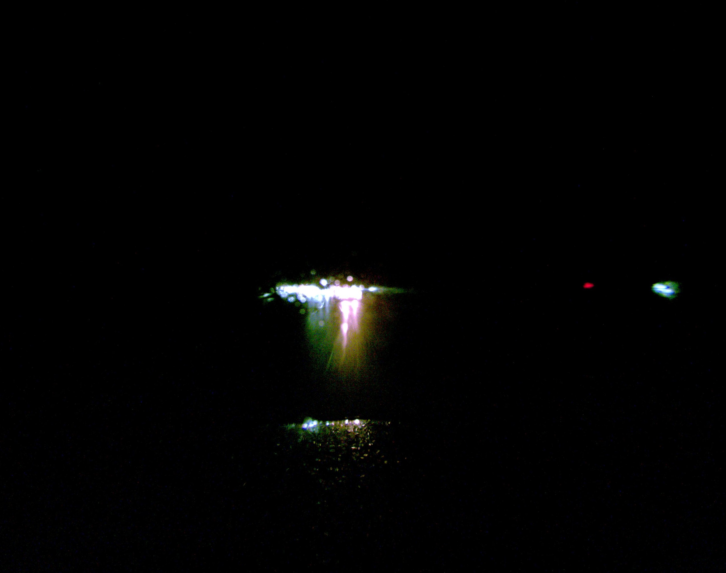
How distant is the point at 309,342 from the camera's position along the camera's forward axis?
8.04 metres

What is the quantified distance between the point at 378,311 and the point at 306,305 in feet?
33.7

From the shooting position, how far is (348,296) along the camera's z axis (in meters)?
31.2

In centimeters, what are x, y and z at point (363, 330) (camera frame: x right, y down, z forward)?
(-5, 157, 967)

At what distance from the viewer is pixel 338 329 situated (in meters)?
10.3

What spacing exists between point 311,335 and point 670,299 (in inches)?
936

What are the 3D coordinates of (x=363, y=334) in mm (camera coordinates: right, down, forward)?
(-19, 1587, 8999)

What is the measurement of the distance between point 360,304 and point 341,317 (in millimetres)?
8729

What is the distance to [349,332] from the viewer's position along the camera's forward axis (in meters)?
9.39

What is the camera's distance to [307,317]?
15.0 m

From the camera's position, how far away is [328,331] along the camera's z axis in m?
9.83

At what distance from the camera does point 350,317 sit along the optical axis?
13914 mm

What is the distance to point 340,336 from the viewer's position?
8.86 metres

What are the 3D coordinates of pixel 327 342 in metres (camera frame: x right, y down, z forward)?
(-1.16, 1.65, 7.88)

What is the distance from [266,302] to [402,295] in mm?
17740

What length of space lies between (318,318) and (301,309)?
268 inches

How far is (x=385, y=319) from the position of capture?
1208 cm
